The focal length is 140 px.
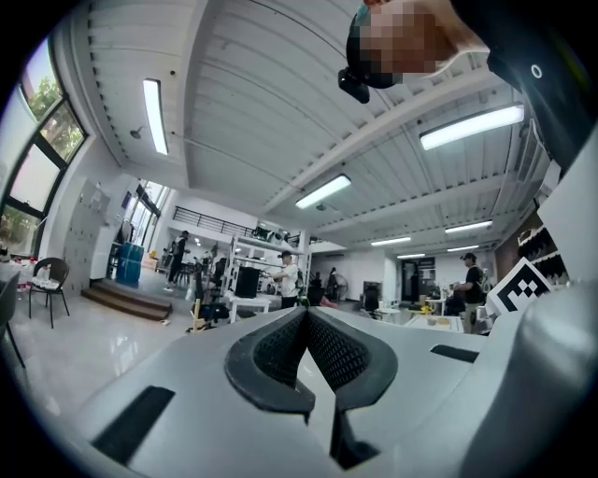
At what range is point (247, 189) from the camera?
9.672 feet

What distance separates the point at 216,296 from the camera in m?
2.184

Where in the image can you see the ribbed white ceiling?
(252, 92)

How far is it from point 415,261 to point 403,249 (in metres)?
1.317

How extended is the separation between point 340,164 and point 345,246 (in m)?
3.887

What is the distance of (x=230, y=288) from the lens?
2450mm

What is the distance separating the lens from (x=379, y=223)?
378.1cm

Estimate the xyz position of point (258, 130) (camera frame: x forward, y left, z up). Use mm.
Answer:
(1550, 574, 1433)

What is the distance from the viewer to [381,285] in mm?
5195

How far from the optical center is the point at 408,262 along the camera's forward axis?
594.3 cm

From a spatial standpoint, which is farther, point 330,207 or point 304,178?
point 330,207

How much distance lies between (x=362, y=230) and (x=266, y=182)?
3.325 meters

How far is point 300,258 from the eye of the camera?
417.7cm

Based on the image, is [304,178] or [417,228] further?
[417,228]

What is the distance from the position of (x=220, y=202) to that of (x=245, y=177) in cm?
114.2

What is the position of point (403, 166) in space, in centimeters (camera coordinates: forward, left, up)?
(178.9, -158.3, 112.9)

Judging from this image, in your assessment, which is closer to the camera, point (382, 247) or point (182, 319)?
point (182, 319)

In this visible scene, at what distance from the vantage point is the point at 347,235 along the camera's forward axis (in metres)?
5.101
